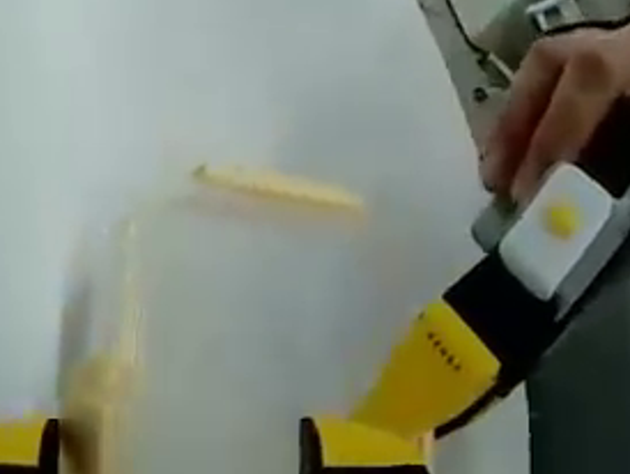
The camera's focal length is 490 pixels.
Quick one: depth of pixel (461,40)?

233.0 centimeters

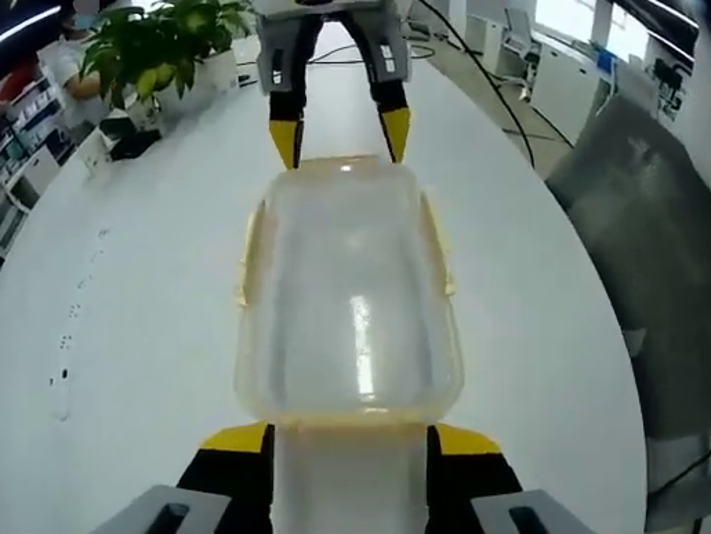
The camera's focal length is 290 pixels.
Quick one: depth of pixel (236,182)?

32.3 centimeters

